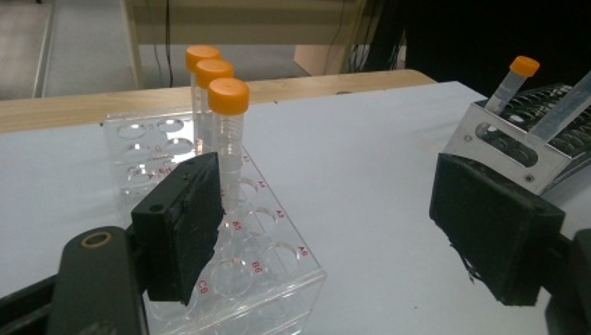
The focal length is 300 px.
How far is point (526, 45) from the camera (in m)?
0.95
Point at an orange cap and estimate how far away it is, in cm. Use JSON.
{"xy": [229, 92], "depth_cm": 14.7}
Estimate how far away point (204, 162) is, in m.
0.09
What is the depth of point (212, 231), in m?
0.09
